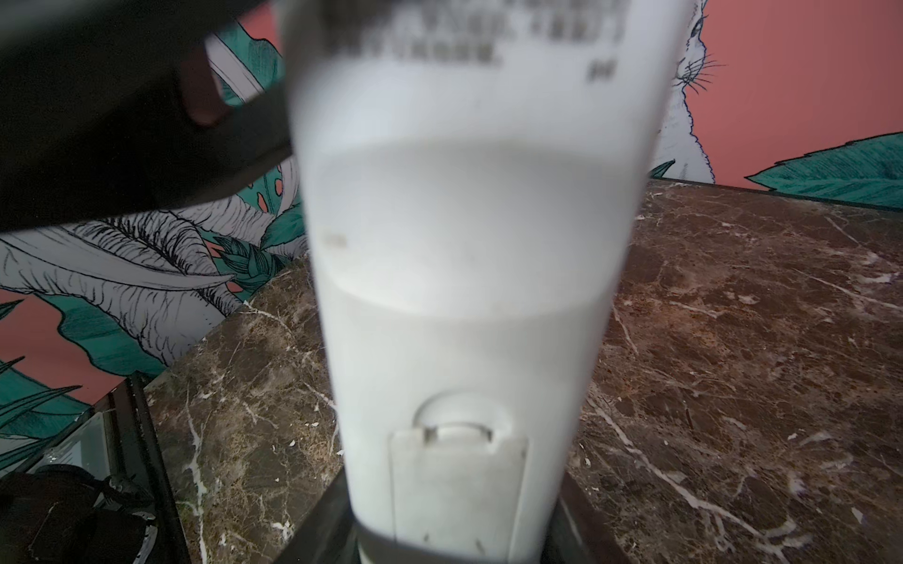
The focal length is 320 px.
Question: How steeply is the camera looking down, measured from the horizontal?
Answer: 44 degrees.

